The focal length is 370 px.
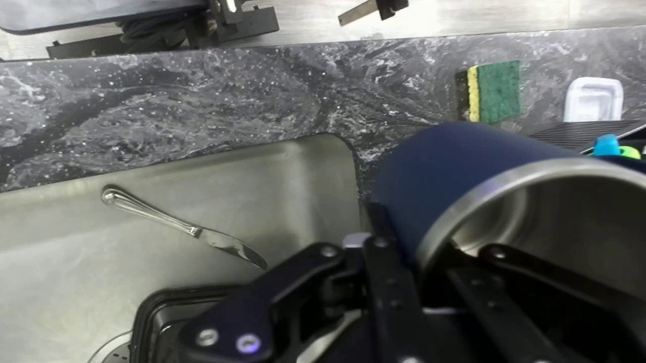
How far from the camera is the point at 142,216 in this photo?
425 mm

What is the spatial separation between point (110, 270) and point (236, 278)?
14.8 cm

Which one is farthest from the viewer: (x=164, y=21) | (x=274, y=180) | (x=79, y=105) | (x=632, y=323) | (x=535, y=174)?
(x=274, y=180)

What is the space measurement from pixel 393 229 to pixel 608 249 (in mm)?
99

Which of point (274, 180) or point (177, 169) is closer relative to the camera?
point (177, 169)

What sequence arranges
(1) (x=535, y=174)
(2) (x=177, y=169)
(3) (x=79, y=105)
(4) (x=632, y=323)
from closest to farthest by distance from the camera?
(4) (x=632, y=323) → (1) (x=535, y=174) → (3) (x=79, y=105) → (2) (x=177, y=169)

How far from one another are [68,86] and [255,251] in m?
0.296

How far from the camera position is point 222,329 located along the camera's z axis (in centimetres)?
8.6

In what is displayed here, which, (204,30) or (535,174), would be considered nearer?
(535,174)

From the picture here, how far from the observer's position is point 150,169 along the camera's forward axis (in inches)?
16.66

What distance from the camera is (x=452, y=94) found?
18.16 inches

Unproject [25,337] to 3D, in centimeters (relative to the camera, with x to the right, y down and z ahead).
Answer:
(-31.3, 16.3, 39.1)

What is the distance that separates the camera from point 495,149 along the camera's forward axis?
132mm

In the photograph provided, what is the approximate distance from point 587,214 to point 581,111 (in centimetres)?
53.0

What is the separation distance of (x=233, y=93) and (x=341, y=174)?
171 millimetres

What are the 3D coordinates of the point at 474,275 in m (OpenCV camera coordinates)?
(0.042, 0.025, 0.102)

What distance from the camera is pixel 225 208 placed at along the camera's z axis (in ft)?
1.545

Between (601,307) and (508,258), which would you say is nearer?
(601,307)

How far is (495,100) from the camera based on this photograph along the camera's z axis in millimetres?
475

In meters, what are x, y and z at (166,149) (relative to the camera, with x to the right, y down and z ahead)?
(-0.127, -0.027, 0.302)

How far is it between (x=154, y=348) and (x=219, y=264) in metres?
0.117

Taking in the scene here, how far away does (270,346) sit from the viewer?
8.6 centimetres

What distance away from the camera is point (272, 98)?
345 mm
